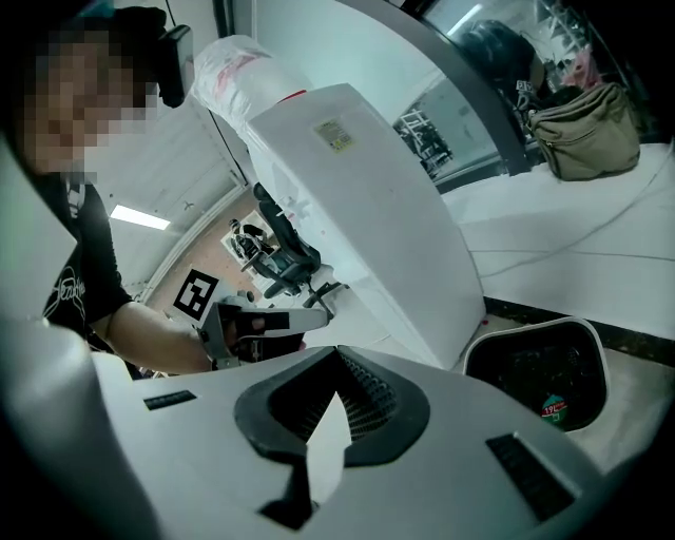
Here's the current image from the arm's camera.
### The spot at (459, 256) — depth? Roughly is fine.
Estimated at 38 centimetres.

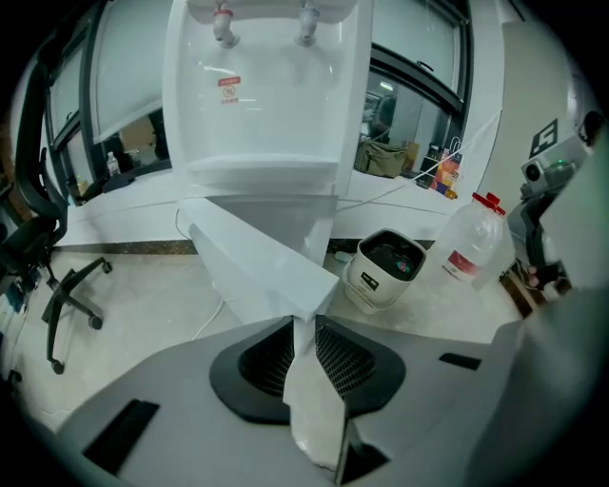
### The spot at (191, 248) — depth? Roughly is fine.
Estimated at 61 centimetres.

